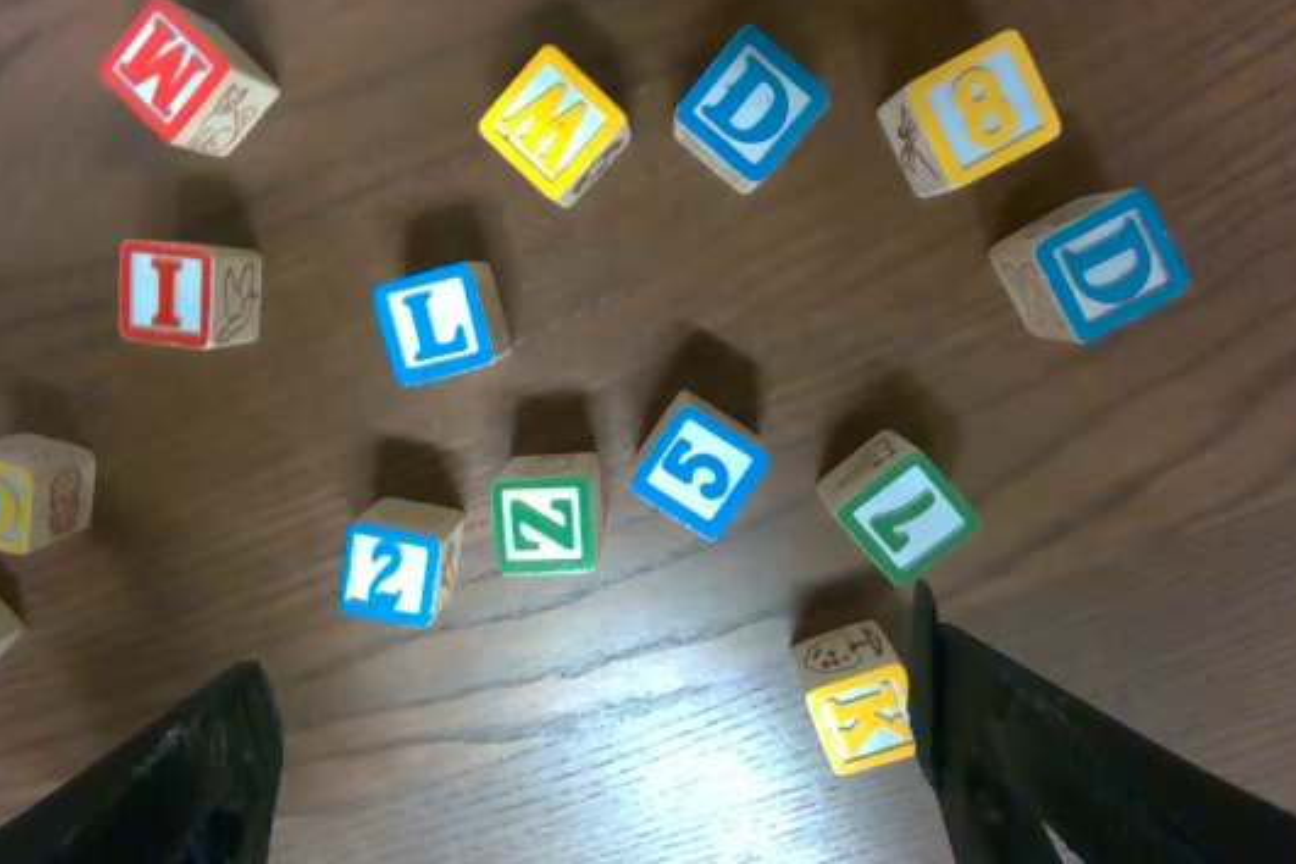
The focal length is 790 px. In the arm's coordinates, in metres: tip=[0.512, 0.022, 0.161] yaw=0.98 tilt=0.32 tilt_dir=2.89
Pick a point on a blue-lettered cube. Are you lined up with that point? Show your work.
Blue-lettered cube: pixel (704, 462)
Where the gripper would land: (626, 481)
Offset right in the picture ≈ 0.021 m
Offset up in the picture ≈ 0.006 m
Picture right, in the arm's axes = (cos(yaw), sin(yaw)) = (cos(0.98), sin(0.98)) = (0.557, 0.830)
Picture up, in the arm's axes = (-sin(yaw), cos(yaw)) = (-0.830, 0.557)
Move = offset right * picture right + offset up * picture up = 0.021 * (0.557, 0.830) + 0.006 * (-0.830, 0.557) = (0.007, 0.021) m
Target = tip + move = (0.512, 0.022) + (0.007, 0.021) = (0.519, 0.043) m
Length of the move = sqrt(0.007^2 + 0.021^2) = 0.022 m
Lined up (within 0.02 m)? 0.022 >= 0.02, so no
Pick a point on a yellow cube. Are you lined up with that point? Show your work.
Yellow cube: pixel (557, 128)
Where the gripper would land: (626, 481)
Offset right in the picture ≈ -0.020 m
Offset up in the picture ≈ 0.098 m
Picture right, in the arm's axes = (cos(yaw), sin(yaw)) = (cos(0.98), sin(0.98)) = (0.557, 0.830)
Picture up, in the arm's axes = (-sin(yaw), cos(yaw)) = (-0.830, 0.557)
Move = offset right * picture right + offset up * picture up = -0.020 * (0.557, 0.830) + 0.098 * (-0.830, 0.557) = (-0.092, 0.038) m
Target = tip + move = (0.512, 0.022) + (-0.092, 0.038) = (0.420, 0.060) m
Length of the move = sqrt((-0.092)^2 + 0.038^2) = 0.100 m
Lined up (within 0.02 m)? 0.100 >= 0.02, so no
